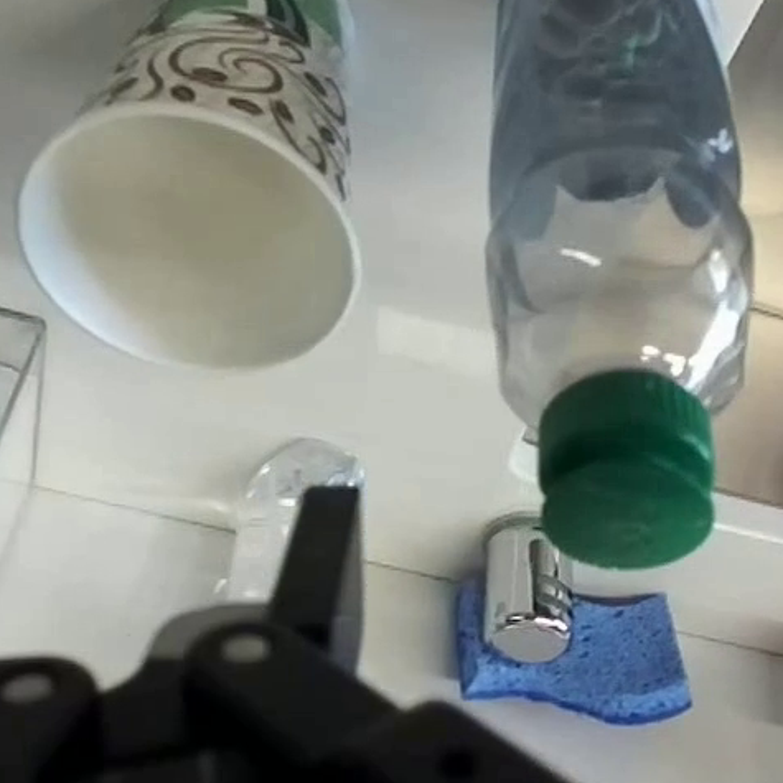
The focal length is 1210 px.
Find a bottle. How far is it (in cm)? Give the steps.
Pixel: (618, 253)
Opposite edges: (490, 193), (737, 193)
Apparent size = 737 − 490 = 247 px
Physical size ≈ 4.8 cm
Depth = focal length × physical size ÷ apparent size = 1210 × 4.8 ÷ 247 = 23.5 cm
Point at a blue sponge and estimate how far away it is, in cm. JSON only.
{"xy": [618, 681], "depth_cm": 57.7}
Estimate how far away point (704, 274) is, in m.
0.213
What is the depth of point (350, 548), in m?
0.147
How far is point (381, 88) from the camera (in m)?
0.396
